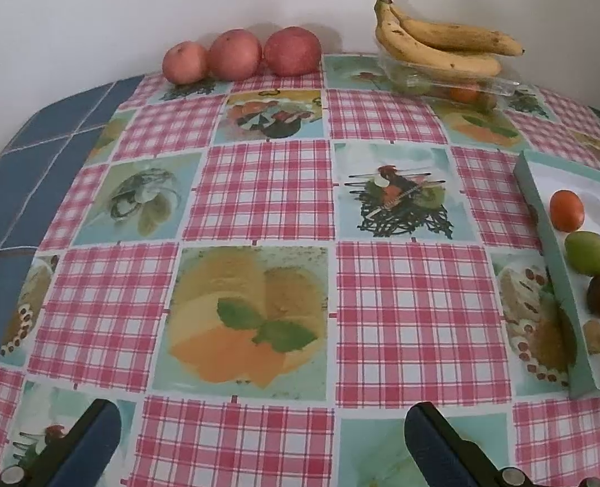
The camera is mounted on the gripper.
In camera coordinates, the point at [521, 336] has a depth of 0.205 metres.
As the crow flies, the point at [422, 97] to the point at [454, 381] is 0.343 metres.
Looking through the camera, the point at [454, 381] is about 0.190 metres away.
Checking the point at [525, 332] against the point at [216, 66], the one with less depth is the point at [525, 332].
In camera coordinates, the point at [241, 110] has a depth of 0.377 metres.
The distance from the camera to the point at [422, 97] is 0.391 metres.
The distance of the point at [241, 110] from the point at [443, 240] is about 0.263 metres.
